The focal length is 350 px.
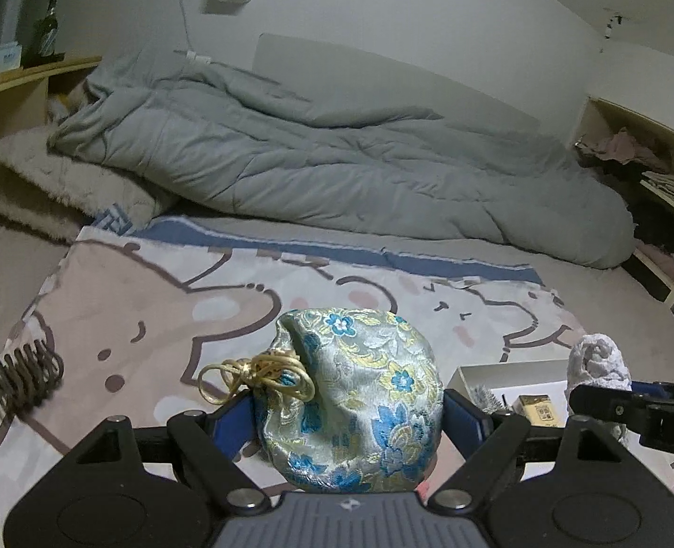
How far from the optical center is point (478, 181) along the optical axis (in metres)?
0.89

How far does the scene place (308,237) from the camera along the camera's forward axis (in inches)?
27.70

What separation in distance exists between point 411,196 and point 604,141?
114.3cm

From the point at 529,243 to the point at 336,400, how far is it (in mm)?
972

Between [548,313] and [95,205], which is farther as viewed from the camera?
[548,313]

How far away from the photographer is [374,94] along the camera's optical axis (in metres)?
1.11

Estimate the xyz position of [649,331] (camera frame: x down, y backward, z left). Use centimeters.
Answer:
(13.4, -70.8, -89.9)

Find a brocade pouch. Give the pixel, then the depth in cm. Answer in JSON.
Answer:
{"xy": [350, 393], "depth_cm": 11.6}

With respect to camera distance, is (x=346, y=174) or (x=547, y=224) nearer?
(x=346, y=174)

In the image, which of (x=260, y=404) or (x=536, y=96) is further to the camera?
(x=536, y=96)

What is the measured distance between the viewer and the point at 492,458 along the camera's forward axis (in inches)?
2.72

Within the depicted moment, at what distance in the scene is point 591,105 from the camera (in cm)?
119.8

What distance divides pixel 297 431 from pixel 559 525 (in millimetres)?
97

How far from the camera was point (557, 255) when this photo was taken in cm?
92.9

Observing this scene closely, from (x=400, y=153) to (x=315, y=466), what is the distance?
3.126ft

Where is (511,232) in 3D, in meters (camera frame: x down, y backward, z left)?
(-0.125, -0.886, -0.477)

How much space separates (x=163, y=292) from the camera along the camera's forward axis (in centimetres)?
46.2

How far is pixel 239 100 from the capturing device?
83.9 cm
